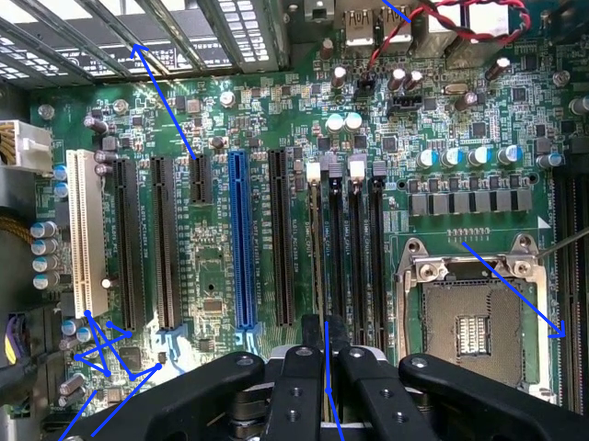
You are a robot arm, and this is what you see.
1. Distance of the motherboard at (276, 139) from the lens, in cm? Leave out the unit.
19.2
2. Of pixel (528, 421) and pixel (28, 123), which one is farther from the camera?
pixel (28, 123)
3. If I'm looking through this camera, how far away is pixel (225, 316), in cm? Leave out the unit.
19.6
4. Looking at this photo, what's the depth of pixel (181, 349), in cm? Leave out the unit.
19.8
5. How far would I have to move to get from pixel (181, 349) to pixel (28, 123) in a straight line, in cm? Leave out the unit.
15.2
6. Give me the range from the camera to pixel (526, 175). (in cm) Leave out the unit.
18.5
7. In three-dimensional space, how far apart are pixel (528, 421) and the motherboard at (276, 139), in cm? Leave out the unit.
15.8
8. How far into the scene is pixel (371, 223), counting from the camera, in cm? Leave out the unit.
18.8
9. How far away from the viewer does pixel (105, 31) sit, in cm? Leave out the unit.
19.8
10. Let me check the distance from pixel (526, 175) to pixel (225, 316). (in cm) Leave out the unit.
17.4
